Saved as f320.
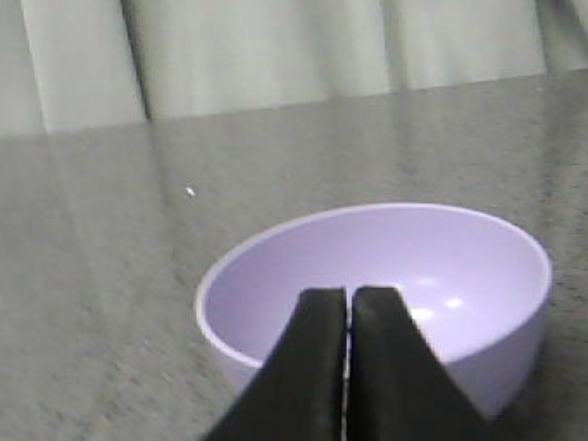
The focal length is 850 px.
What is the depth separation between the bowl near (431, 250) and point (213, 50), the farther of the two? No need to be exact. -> Roughly 0.43 m farther from the camera.
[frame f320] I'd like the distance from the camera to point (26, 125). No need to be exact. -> 0.83 m.
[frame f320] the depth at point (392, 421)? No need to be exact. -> 0.09 m.
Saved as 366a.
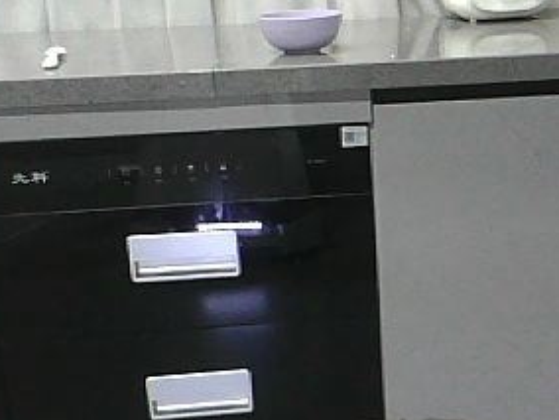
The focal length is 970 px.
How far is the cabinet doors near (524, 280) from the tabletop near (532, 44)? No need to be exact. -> 0.37 m or so.
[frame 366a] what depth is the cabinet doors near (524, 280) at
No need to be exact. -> The depth is 1.52 m.
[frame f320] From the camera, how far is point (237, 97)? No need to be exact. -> Approximately 0.82 m.
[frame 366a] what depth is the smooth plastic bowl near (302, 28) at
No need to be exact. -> The smooth plastic bowl near (302, 28) sits about 1.51 m away.
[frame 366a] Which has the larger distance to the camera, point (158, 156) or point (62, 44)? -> Point (62, 44), I'd say.
